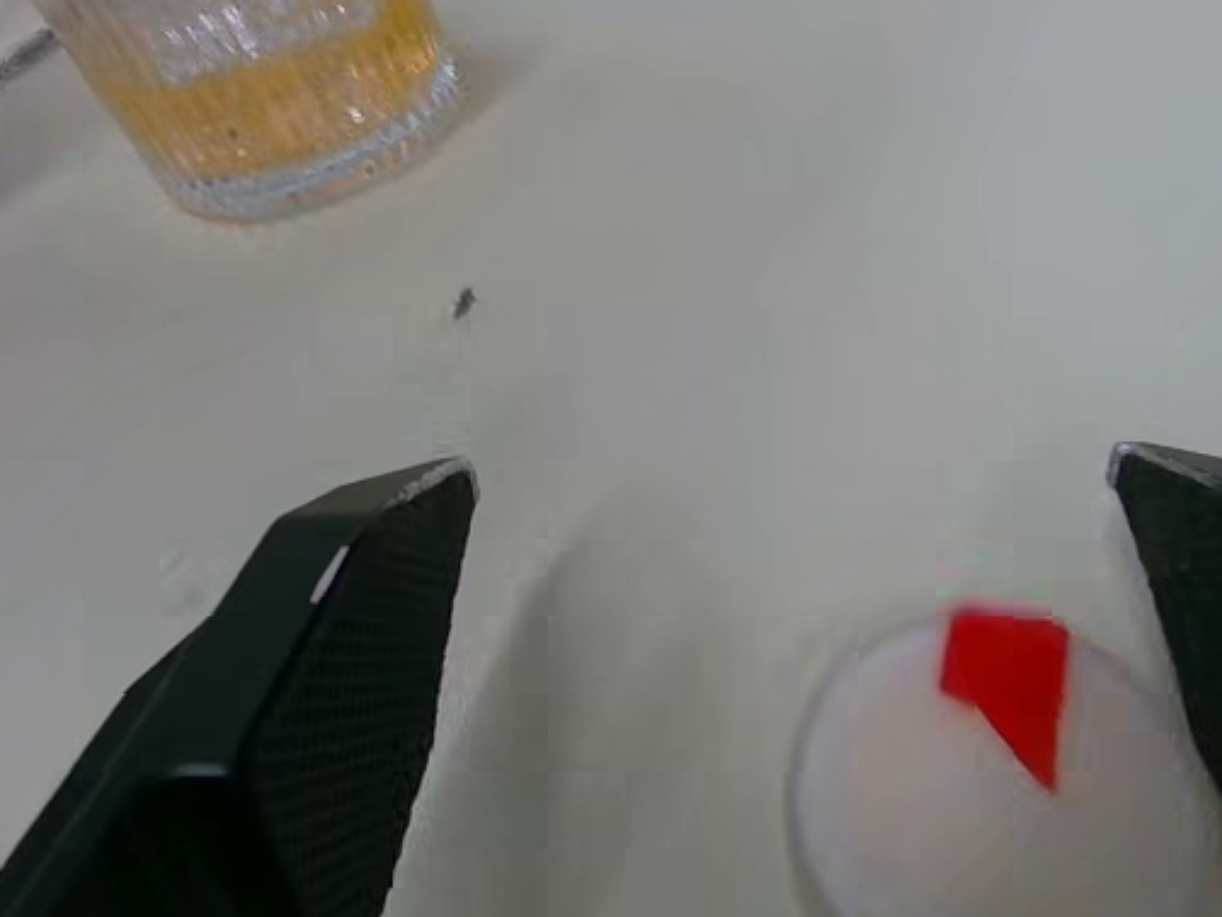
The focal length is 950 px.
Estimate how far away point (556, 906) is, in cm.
9.3
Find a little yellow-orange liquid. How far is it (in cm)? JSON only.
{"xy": [284, 107], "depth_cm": 18.0}
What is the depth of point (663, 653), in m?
0.112
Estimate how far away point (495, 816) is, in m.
0.100
